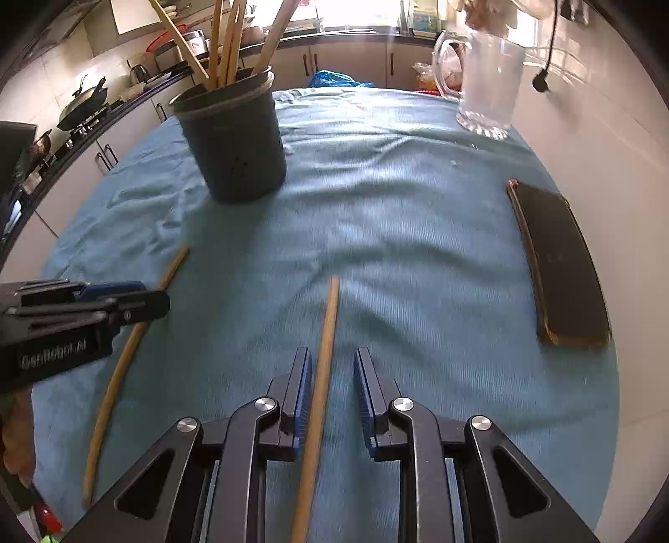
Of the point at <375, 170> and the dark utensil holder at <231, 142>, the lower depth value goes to the dark utensil holder at <231, 142>.
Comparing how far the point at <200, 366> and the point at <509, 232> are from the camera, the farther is the point at <509, 232>.
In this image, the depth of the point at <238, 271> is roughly 16.4 cm.
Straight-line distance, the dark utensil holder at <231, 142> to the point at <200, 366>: 15.0 cm.
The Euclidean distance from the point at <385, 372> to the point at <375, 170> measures 16.9 cm.
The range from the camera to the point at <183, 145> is 29.4 cm.
